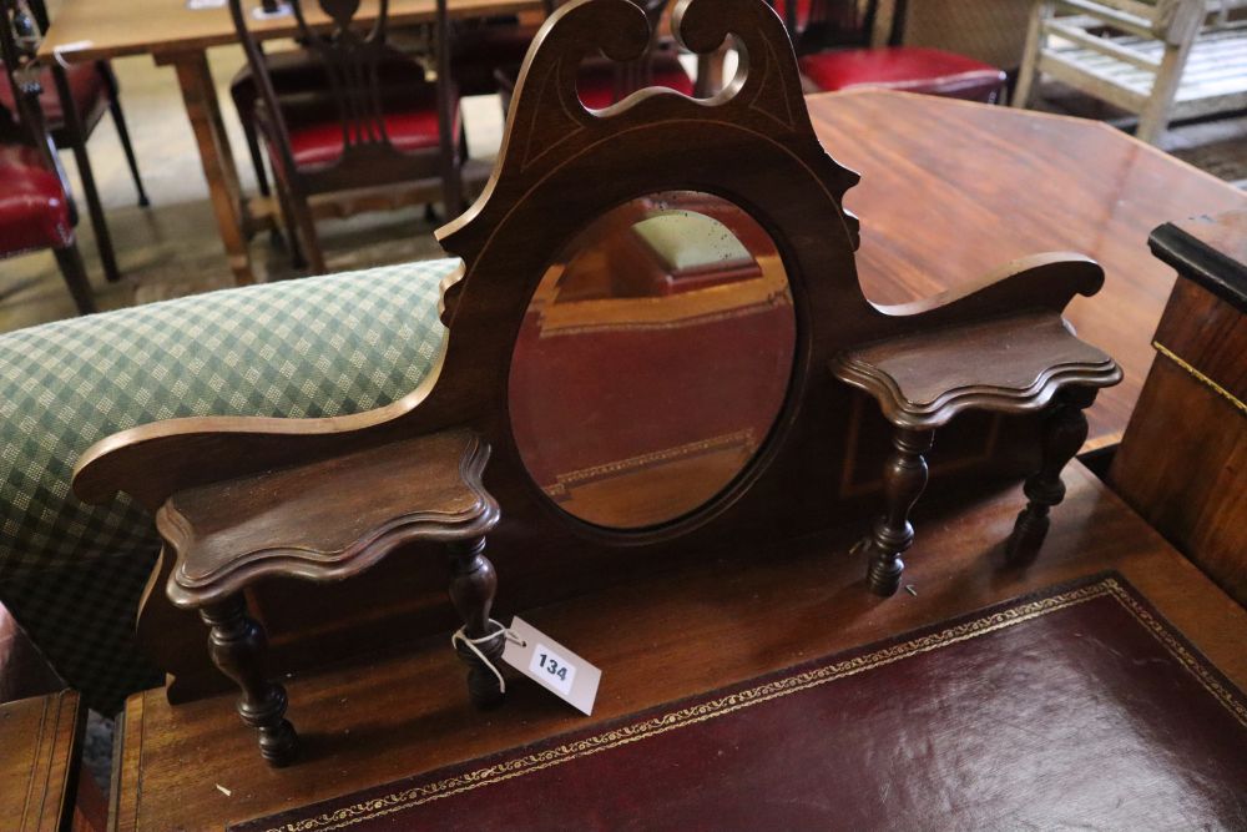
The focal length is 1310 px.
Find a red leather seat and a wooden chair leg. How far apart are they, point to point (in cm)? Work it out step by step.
Red leather seat: pixel (904, 71), depth ≈ 292.4 cm
Wooden chair leg: pixel (85, 176), depth ≈ 294.9 cm
Difference in the image plane ≈ 185.8 cm
Depth difference = 294.9 - 292.4 = 2.5 cm
Total distance = sqrt(difference in the image plane^2 + depth difference^2) = sqrt(185.8^2 + 2.5^2) = 185.8 cm
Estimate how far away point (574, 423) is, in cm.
128.9
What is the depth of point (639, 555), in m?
1.36
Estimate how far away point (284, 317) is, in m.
1.43
